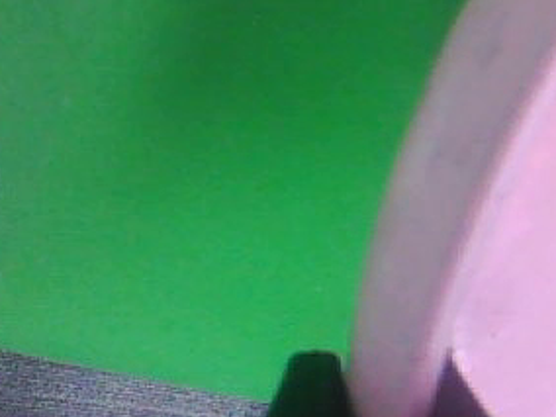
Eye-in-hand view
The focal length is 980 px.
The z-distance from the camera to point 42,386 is 106.2 cm.
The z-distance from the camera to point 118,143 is 20.6 cm.
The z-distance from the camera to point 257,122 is 21.4 cm.
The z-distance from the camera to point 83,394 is 108.5 cm.
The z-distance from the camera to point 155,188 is 21.2 cm.
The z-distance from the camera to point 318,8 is 21.0 cm.
